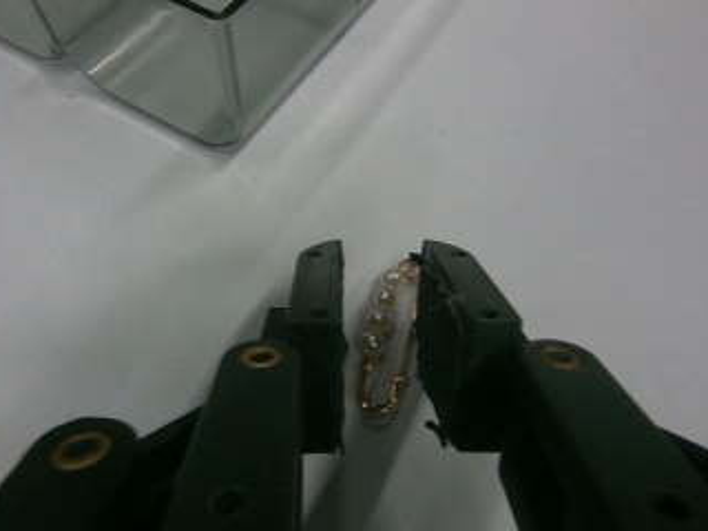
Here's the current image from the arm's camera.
The real-world distance between the spot at pixel column 288, row 147 and the spot at pixel column 410, row 430 is approximately 8.1 centimeters.
The spot at pixel column 481, row 372 sits 7.5 centimeters from the camera.
Between the spot at pixel column 12, row 286 and the spot at pixel column 288, row 147, the greater distance from the camera belongs to the spot at pixel column 288, row 147.
The spot at pixel column 410, row 430 is at a depth of 10.4 centimeters.
